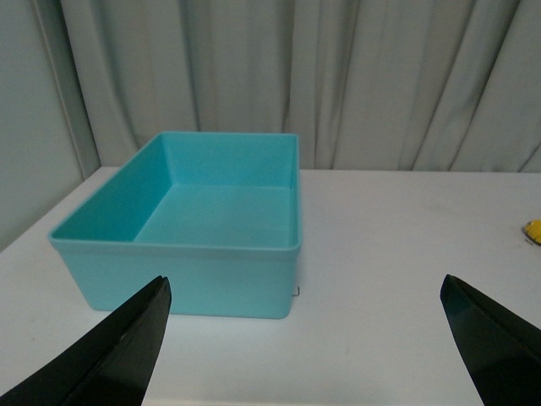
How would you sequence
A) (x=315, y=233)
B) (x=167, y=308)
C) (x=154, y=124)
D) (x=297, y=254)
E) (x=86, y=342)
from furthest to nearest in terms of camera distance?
(x=154, y=124) > (x=315, y=233) > (x=297, y=254) > (x=167, y=308) > (x=86, y=342)

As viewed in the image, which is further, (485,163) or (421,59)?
(485,163)

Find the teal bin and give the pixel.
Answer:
(173, 254)

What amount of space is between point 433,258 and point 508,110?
12.88 inches

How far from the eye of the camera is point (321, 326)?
1.247 ft

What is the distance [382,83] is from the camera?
0.582 meters

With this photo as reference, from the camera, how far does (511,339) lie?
0.244 ft

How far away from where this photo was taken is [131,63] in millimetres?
588

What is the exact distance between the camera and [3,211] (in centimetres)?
46.1

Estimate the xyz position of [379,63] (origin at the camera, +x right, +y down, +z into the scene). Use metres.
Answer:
(0.184, -0.242, 0.564)

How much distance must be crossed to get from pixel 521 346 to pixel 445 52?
0.616 metres

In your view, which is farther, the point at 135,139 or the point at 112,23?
the point at 135,139

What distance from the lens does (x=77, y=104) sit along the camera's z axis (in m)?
0.607

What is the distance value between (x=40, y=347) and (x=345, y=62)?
585 millimetres

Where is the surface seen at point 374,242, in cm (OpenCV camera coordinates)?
(16.1, 5.3, 52.0)

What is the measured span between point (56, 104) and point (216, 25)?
0.988 feet

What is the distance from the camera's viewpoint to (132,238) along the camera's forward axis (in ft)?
1.583

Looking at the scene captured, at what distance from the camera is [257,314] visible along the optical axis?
0.380 m
